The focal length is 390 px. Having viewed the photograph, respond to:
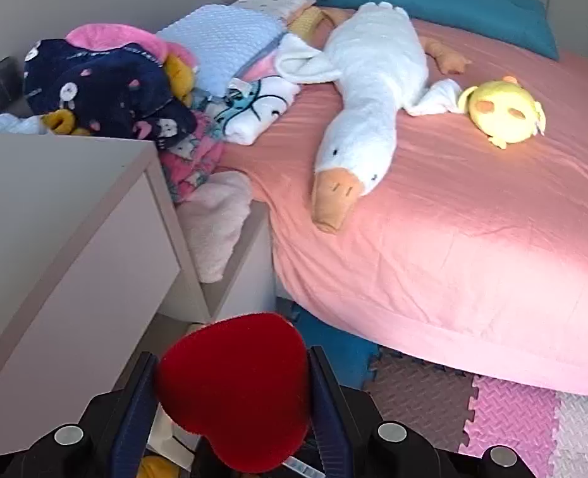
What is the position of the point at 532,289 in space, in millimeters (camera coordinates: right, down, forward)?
(478, 88, 659)

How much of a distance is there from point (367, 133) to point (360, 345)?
1.881 ft

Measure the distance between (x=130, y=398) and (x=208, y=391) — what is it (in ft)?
0.077

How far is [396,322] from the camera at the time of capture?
2.777 feet

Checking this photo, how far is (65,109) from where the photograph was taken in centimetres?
52.8

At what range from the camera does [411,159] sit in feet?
2.481

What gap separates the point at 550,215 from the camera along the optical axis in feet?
2.214

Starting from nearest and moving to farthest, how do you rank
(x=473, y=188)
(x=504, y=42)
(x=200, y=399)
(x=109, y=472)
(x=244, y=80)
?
1. (x=109, y=472)
2. (x=200, y=399)
3. (x=473, y=188)
4. (x=244, y=80)
5. (x=504, y=42)

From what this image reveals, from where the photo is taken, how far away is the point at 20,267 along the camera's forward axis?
238 millimetres

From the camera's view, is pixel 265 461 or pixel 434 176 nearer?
pixel 265 461

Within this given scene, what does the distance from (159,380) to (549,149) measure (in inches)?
41.19

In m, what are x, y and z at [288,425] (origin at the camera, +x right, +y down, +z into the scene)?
(0.000, 0.053, 0.102)

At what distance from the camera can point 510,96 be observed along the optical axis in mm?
779

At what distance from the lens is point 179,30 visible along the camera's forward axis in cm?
85.1

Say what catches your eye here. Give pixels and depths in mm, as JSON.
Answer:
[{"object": "red heart", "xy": [234, 389], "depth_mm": 101}]

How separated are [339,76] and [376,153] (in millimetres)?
309

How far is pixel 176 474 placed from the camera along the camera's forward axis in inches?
30.05

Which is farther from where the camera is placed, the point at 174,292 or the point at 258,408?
the point at 174,292
